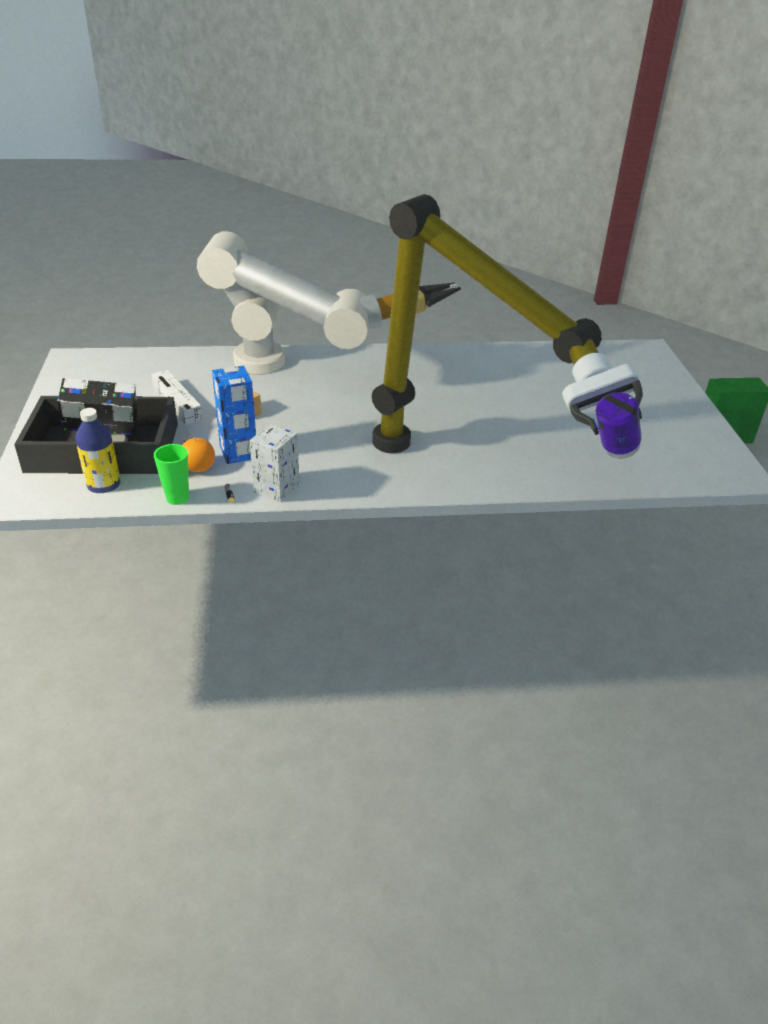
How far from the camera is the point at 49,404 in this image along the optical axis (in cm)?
191.3

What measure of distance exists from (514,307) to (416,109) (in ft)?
10.603

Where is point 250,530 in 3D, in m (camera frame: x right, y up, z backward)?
(-0.422, -0.059, -2.659)

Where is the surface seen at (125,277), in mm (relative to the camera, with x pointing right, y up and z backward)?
(-1280, 1161, -4160)

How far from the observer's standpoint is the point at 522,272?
14.343ft

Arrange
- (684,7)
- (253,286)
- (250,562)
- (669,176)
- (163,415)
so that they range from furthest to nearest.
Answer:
(669,176), (684,7), (250,562), (253,286), (163,415)

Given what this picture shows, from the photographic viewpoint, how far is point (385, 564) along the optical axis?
2.553m

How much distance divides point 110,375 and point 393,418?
78.3 cm

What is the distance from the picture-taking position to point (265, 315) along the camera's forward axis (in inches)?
81.66

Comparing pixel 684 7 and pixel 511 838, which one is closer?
pixel 511 838

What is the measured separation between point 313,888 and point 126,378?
4.234ft

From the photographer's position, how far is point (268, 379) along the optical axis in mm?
2152

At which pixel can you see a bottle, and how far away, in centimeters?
[97,454], 169.7 centimeters

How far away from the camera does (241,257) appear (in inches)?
79.07

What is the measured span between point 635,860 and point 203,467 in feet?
4.144

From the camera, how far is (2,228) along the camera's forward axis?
15.166 feet

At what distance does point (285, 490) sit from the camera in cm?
175.4
